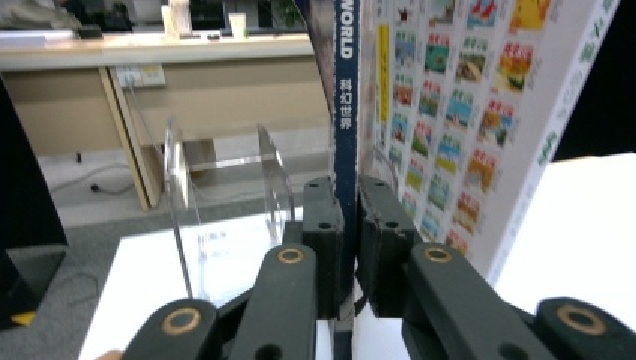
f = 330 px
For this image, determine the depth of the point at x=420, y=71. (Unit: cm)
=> 27.3
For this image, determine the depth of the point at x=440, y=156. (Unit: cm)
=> 27.5
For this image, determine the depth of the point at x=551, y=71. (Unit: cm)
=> 18.2
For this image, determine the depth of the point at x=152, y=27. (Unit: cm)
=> 362.4
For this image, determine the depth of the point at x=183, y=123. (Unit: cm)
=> 145.6
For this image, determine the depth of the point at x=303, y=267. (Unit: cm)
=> 6.6
